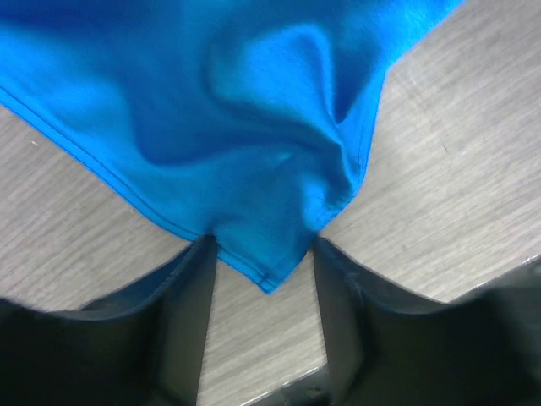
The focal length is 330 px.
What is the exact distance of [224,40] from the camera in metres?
0.118

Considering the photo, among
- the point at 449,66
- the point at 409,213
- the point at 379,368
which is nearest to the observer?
the point at 379,368

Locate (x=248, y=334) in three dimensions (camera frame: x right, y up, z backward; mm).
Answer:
(-12, -67, -171)

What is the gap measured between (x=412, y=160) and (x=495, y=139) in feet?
0.116

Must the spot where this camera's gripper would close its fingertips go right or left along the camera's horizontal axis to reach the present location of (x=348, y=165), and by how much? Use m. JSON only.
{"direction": "right", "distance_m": 0.035}

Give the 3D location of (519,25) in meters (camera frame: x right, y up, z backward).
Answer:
(0.093, 0.067, -0.123)

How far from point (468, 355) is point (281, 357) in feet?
0.493

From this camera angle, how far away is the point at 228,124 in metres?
0.130

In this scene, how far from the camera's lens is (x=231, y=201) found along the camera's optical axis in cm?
14.2

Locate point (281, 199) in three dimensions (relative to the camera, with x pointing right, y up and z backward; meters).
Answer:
(0.004, 0.002, -0.141)

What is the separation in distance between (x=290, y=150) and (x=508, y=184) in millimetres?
98

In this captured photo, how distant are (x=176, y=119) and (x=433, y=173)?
0.110 meters

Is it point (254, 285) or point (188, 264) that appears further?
point (254, 285)

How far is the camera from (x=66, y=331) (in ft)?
0.142

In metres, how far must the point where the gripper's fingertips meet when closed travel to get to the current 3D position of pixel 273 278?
0.019

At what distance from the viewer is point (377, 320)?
6.2 cm

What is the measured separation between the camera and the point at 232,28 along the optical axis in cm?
11.7

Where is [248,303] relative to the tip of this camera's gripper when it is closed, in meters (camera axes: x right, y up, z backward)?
(-0.008, -0.030, -0.015)

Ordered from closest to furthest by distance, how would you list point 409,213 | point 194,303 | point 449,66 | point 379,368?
point 379,368 → point 194,303 → point 449,66 → point 409,213

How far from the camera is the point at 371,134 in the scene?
135 mm

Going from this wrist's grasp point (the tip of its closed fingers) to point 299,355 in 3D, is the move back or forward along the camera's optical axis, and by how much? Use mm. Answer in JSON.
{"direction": "forward", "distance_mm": 26}

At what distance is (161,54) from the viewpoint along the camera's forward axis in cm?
12.2

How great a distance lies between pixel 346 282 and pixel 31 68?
137 mm

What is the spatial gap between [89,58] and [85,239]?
0.079 metres

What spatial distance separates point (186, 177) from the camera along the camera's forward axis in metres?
0.137

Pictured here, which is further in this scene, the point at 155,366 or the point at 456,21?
the point at 456,21
